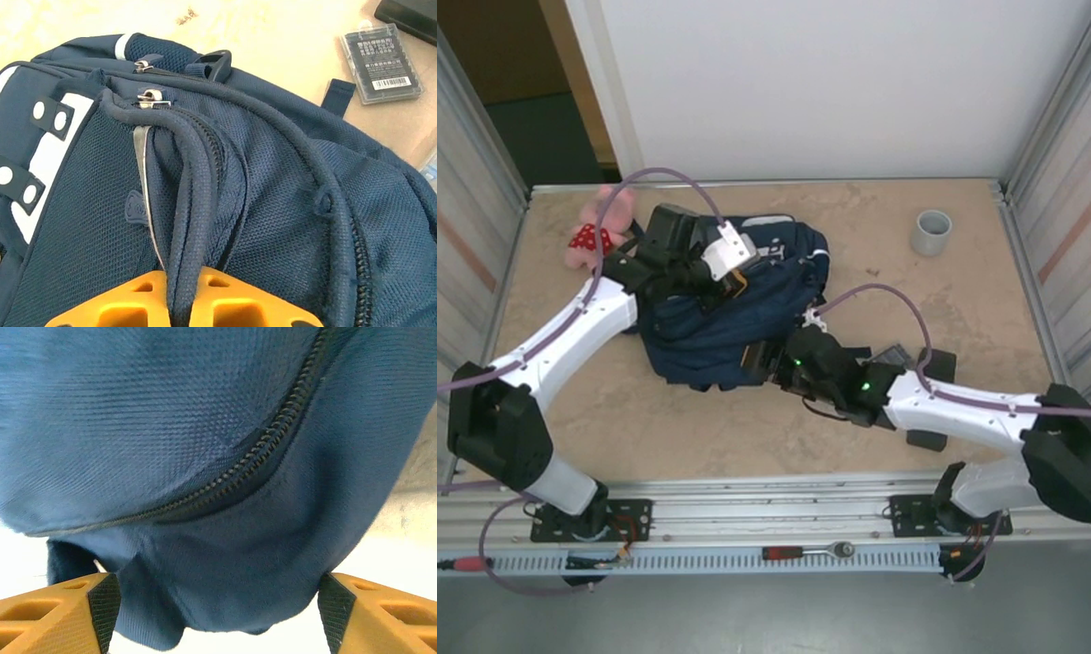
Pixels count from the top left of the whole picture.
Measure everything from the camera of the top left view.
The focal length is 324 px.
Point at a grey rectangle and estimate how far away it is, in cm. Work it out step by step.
Pixel: (382, 62)
Edge pixels: (353, 75), (405, 58)
Size in pixels = √((405 - 353)² + (75 - 58)²) = 55 px
Physical size ≈ 5.7 cm
Depth = focal length × physical size / size in pixels = 324 × 5.7 / 55 = 33.6 cm
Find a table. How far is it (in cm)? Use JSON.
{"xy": [244, 12], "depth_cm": 38.4}
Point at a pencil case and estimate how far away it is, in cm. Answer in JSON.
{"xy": [413, 4], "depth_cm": 33.2}
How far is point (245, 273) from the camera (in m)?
0.099
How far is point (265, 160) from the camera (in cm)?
11.0
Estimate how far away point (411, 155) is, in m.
0.297
